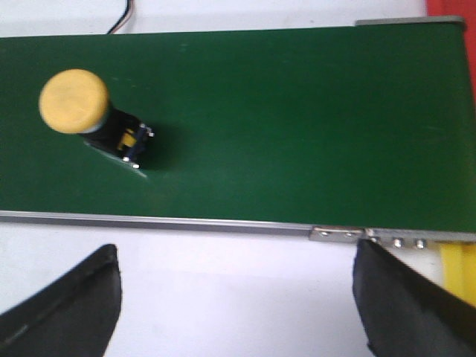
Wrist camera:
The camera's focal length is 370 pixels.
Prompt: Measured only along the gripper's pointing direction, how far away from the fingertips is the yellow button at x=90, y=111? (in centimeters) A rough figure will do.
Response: 9

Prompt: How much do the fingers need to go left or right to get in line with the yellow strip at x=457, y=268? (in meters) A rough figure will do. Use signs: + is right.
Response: +0.15

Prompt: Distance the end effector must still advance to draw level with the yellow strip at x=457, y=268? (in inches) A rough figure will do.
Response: 5

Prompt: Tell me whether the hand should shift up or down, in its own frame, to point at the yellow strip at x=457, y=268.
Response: down

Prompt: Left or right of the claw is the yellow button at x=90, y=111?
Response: left

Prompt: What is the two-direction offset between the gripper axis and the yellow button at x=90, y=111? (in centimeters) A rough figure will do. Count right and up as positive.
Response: (-8, +3)

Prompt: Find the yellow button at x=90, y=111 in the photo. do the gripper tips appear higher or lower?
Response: lower

